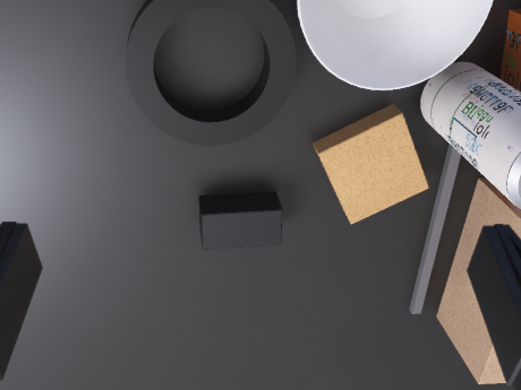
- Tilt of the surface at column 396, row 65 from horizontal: 57°
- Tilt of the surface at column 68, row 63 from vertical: 90°
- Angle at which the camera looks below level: 60°
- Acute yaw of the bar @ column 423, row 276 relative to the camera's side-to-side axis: 86°
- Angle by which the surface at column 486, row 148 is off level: 90°
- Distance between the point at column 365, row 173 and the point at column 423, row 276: 132 mm
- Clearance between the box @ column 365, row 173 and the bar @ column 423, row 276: 18 mm
